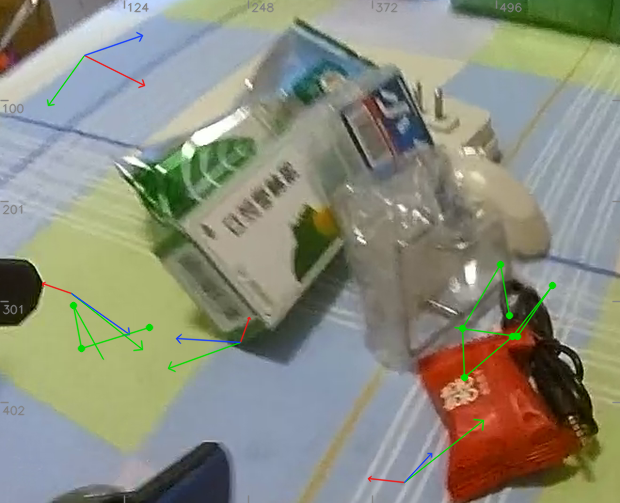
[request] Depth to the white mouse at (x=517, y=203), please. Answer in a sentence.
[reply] The camera is separated from the white mouse at (x=517, y=203) by 31.9 cm.
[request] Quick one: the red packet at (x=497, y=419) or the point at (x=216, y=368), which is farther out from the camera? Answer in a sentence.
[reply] Seen from the camera, of the point at (x=216, y=368) and the red packet at (x=497, y=419) the further one is the point at (x=216, y=368).
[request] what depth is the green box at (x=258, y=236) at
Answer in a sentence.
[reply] The estimated depth of the green box at (x=258, y=236) from the camera is 29.1 cm.
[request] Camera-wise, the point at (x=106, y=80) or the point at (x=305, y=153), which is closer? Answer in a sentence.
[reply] Comparing the point at (x=106, y=80) with the point at (x=305, y=153), the nearer to the camera is the point at (x=305, y=153).
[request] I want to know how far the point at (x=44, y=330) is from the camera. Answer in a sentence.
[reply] From where the picture was taken, the point at (x=44, y=330) is about 32.1 cm away.
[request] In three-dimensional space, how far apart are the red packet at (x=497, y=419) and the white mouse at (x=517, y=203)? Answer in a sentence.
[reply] distance from the red packet at (x=497, y=419) to the white mouse at (x=517, y=203) is roughly 12.4 cm
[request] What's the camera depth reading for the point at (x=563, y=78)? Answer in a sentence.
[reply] Measured from the camera, the point at (x=563, y=78) is 44.6 cm away.
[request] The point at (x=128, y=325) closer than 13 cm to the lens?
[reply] Nope
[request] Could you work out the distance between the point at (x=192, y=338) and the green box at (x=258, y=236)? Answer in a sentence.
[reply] The Euclidean distance from the point at (x=192, y=338) to the green box at (x=258, y=236) measures 5.6 cm.
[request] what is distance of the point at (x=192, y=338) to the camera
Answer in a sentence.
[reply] The estimated depth of the point at (x=192, y=338) from the camera is 30.7 cm.
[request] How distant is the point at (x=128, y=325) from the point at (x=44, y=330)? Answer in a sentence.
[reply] In the real scene, the point at (x=44, y=330) and the point at (x=128, y=325) are separated by 4.4 cm, point to point.
